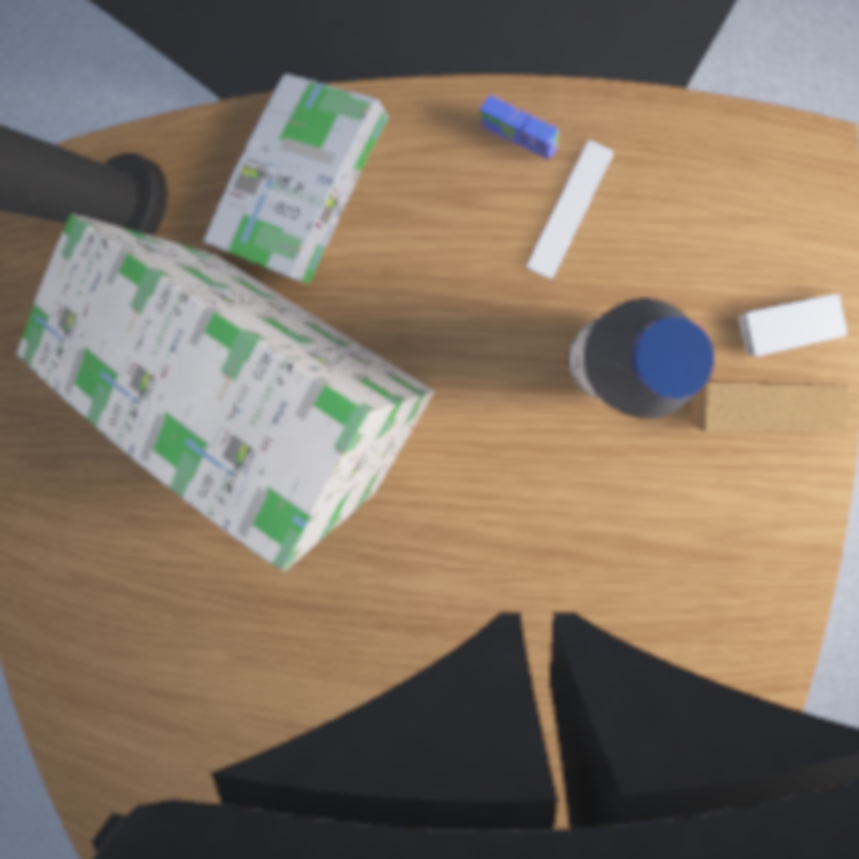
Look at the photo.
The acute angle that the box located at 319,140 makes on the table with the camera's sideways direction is 66°.
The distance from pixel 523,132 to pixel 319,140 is 0.136 metres.
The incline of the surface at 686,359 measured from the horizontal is 0°.
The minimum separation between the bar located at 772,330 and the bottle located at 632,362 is 0.069 metres.
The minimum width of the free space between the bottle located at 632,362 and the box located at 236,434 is 0.093 metres.
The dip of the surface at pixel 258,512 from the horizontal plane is 0°.
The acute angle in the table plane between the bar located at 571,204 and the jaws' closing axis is 65°.
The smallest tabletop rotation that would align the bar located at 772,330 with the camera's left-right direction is 15°.
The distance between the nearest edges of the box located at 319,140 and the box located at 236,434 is 0.009 metres.
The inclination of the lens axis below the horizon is 78°.
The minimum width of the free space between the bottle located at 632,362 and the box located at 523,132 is 0.116 metres.
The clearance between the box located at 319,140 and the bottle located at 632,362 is 0.186 metres.
